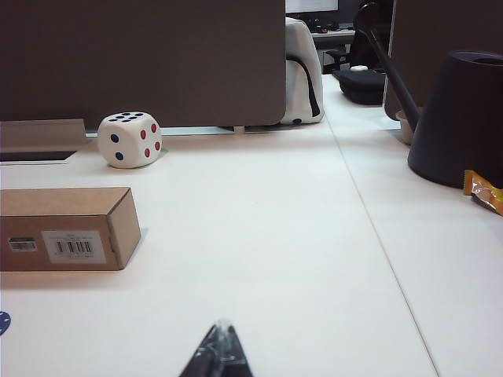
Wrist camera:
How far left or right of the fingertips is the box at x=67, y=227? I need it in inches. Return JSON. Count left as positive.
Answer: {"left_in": 7.1}
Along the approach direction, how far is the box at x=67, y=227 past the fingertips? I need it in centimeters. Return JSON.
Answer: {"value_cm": 21.6}
